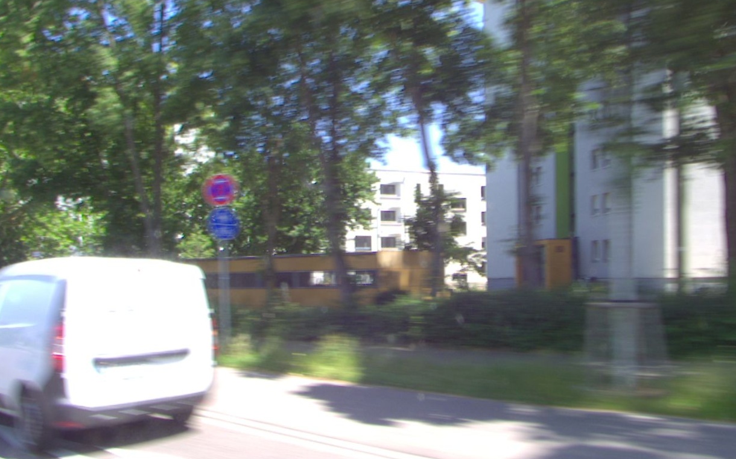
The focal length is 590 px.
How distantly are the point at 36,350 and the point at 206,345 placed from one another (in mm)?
1559

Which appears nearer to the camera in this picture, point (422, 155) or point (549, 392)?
point (549, 392)

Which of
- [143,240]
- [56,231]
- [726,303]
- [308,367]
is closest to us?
[308,367]

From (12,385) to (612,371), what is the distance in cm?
712

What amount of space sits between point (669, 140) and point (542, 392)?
321 inches

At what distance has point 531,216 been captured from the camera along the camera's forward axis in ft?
41.0

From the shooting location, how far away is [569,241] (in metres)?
36.4

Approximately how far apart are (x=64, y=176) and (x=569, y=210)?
31063mm

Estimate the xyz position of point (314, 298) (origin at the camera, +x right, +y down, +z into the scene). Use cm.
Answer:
(-173, 215, 1895)

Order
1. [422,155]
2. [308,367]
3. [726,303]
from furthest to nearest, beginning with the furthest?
[422,155], [726,303], [308,367]

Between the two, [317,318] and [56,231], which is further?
[56,231]

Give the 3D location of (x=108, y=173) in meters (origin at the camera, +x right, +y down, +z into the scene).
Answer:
(-8.64, -1.79, 20.08)

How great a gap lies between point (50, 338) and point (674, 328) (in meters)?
9.40

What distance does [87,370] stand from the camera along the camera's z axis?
17.1 feet

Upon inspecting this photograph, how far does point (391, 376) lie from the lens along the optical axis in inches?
334

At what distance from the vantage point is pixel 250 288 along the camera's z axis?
67.0 ft

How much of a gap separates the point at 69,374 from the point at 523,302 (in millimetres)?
8372

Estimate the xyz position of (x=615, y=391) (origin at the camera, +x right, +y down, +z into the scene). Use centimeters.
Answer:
(308, 193, 722)

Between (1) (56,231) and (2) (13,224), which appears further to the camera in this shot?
(2) (13,224)

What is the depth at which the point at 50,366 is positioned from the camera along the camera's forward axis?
5.02m

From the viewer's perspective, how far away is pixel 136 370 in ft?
18.0

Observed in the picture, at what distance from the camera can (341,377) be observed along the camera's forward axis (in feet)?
28.9

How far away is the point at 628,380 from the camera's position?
271 inches
